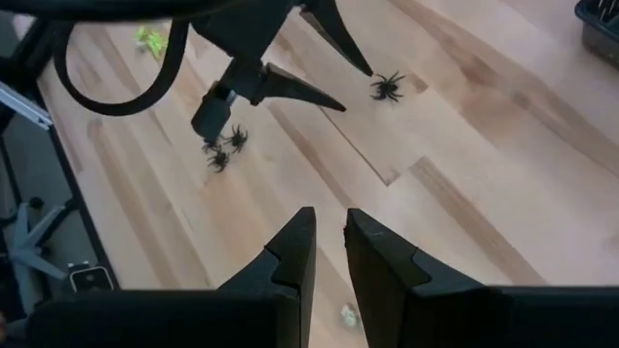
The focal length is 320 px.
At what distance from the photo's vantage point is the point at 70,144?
51.1 cm

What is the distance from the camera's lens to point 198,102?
0.400 metres

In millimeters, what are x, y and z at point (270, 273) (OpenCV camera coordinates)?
(-8, 20, 64)

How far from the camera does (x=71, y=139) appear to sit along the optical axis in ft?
1.677

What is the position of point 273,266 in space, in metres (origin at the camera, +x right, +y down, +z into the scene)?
(-0.008, 0.019, 0.067)

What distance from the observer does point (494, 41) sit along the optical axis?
26.4 cm

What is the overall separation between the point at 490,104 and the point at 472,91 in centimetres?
1.9

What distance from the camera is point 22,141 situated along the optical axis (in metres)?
2.286

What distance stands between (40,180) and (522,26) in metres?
2.789

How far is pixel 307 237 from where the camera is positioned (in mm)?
82

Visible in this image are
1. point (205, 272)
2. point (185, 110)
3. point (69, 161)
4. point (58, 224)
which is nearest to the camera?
point (205, 272)

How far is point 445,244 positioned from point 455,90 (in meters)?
0.132

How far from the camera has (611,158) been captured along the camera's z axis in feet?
0.740

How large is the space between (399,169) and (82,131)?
0.497 metres

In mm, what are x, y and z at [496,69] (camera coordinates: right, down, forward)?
(155, -86, 262)

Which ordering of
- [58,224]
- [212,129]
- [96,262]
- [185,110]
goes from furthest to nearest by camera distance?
[58,224], [96,262], [185,110], [212,129]

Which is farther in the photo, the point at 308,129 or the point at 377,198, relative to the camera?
the point at 308,129

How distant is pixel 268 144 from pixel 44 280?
7.818 ft

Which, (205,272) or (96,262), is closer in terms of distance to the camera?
(205,272)

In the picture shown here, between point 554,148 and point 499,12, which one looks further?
point 499,12

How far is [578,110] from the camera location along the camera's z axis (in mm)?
236

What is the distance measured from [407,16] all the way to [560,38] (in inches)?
4.83

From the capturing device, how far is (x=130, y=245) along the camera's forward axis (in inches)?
16.82
